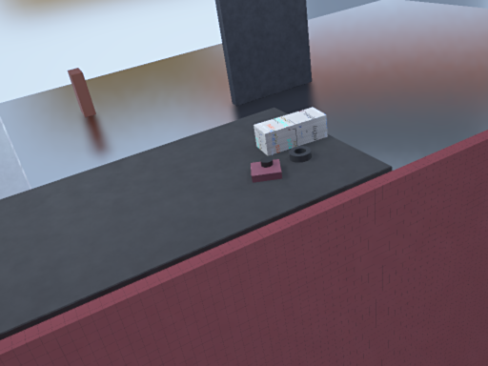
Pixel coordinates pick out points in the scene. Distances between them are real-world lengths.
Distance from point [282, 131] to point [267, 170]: 0.149 m
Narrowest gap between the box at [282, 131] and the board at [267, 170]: 0.063 m
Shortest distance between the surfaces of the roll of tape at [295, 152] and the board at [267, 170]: 0.036 m
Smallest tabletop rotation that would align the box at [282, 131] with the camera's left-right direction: 22°
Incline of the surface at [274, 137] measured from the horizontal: 90°
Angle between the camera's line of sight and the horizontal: 30°
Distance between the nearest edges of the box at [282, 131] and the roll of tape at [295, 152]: 0.032 m
